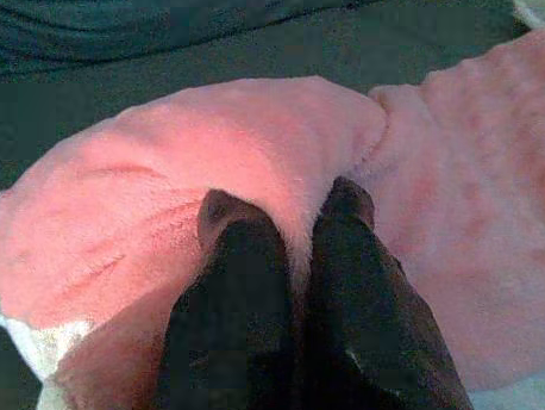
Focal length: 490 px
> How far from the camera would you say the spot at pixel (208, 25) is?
Somewhere near 524 mm.
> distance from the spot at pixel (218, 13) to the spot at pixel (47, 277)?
Straight line: 456 mm.
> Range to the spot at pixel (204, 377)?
That's 55 mm.
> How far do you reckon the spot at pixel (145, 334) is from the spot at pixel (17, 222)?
About 99 mm.
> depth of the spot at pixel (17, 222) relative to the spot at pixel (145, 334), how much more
The spot at pixel (17, 222) is 76 mm farther back.
